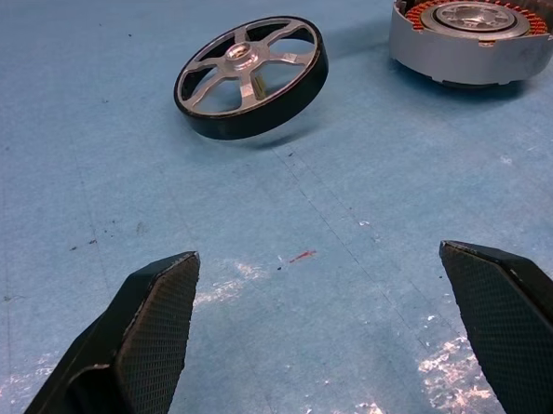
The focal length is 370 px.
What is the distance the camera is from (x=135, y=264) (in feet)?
0.47

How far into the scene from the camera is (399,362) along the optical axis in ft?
0.37

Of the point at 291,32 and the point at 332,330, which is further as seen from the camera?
the point at 291,32

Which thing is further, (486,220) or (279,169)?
(279,169)

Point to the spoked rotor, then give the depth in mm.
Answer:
(249,75), 183 mm

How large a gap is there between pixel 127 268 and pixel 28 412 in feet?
0.29

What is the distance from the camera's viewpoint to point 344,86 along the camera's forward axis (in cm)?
22.1

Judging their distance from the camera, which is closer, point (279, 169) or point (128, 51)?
point (279, 169)

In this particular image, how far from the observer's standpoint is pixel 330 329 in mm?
122

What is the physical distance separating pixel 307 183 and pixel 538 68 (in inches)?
5.75

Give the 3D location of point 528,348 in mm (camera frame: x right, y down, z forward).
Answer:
(47, 27, 66)

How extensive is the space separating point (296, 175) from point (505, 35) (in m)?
0.14

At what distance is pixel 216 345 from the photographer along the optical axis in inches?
4.75

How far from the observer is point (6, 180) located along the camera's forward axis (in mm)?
179

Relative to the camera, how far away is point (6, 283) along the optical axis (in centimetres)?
14.0

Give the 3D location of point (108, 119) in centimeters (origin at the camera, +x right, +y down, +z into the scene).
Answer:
(-9.7, -5.1, 21.4)

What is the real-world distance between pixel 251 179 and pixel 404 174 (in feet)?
0.23

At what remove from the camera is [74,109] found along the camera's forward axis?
226 mm
